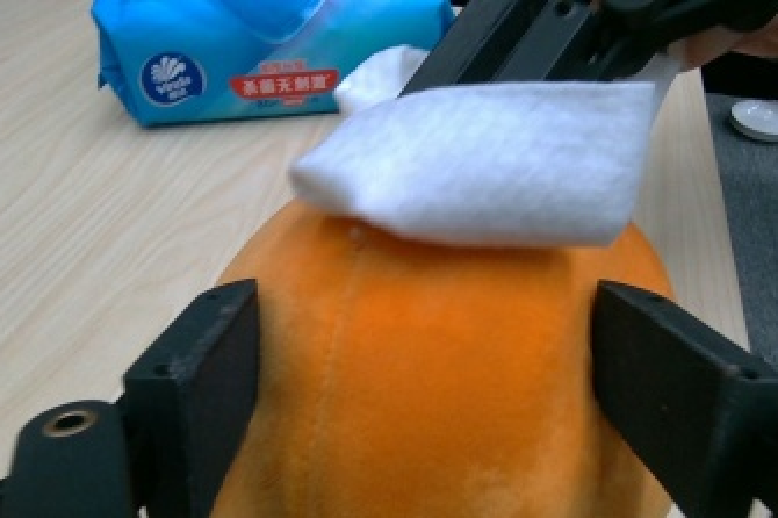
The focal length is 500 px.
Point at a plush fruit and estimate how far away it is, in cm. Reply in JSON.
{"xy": [435, 384], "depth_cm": 7.4}
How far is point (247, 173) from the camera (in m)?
0.27
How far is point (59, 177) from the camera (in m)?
0.28
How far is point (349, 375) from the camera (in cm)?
7.6
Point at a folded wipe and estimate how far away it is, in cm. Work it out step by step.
Pixel: (481, 163)
Edge pixels: (301, 196), (646, 148)
Apparent size = √((646 − 301)² + (196 − 148)²) = 348 px
Actual size ≈ 5.5 cm
Distance = focal length × actual size / apparent size = 500 × 5.5 / 348 = 7.9 cm
